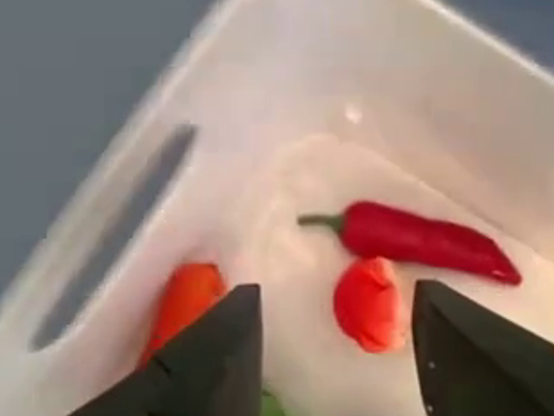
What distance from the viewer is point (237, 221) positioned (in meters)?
0.18

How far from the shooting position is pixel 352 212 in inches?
6.90

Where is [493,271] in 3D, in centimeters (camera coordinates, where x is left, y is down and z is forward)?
(-6.5, 1.9, 17.4)

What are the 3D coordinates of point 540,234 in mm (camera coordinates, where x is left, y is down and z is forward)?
(-80, 8, 176)

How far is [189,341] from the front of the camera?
79mm

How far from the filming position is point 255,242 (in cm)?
18.1

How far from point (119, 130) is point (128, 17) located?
0.131ft

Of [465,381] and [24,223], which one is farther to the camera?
[24,223]

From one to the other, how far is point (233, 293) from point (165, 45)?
125mm

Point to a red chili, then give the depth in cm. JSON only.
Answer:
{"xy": [411, 241], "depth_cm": 17.3}

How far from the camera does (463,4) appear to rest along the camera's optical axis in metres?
0.20

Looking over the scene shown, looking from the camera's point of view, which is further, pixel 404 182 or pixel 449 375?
pixel 404 182

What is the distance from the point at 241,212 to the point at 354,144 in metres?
0.04

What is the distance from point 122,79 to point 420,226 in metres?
0.11

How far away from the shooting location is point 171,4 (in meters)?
0.20

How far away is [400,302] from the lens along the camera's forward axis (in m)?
0.17

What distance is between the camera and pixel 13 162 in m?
0.19

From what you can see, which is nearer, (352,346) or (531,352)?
(531,352)
